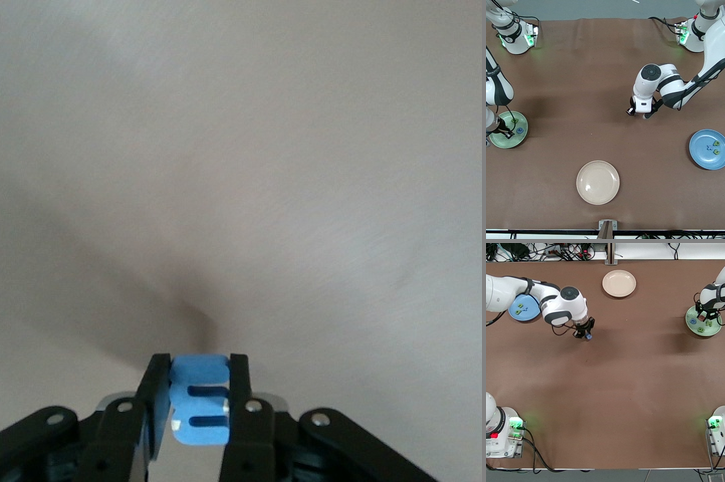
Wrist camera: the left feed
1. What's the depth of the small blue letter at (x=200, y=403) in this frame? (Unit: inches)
5.5 in
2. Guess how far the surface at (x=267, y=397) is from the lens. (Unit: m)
0.155 m
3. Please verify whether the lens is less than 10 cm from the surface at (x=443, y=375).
no
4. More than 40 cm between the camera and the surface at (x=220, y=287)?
no
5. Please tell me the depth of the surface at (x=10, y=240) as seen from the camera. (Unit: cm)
15.8 cm
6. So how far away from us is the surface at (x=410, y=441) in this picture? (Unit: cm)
19.9 cm
